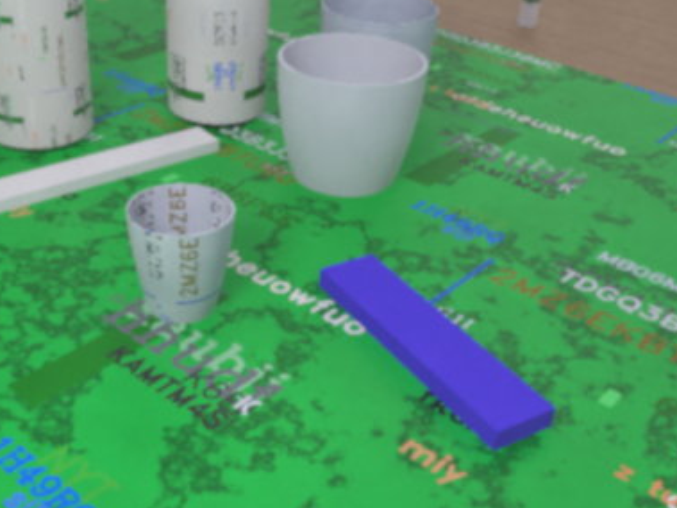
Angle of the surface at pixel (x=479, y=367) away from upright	90°
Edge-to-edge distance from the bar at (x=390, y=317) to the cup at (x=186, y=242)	2.0 in
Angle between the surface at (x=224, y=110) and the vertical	0°
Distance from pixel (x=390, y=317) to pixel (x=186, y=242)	3.9 in
